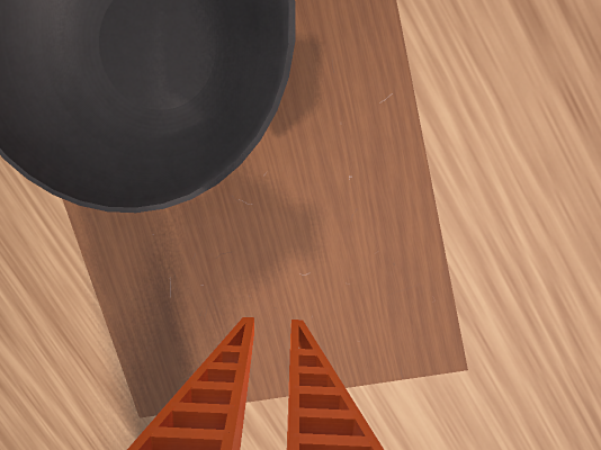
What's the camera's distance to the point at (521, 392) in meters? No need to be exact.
about 0.30m
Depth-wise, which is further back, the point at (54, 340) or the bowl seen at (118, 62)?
the point at (54, 340)
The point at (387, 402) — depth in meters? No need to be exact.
about 0.31m
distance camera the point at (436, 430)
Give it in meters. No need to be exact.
about 0.31m
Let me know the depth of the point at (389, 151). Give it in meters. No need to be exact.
about 0.27m
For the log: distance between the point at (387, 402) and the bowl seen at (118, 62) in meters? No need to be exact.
about 0.30m
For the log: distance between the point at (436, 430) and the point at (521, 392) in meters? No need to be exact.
about 0.07m
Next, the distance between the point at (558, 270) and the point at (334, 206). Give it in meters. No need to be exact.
about 0.15m
